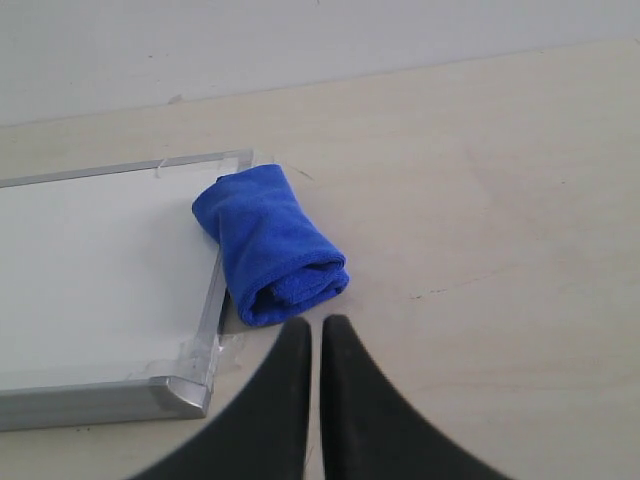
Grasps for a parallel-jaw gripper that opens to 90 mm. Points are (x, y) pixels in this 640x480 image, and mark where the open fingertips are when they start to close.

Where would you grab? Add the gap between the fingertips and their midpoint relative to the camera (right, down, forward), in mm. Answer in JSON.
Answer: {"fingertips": [[212, 257], [316, 217]], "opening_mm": 88, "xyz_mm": [-42, 14, 389]}

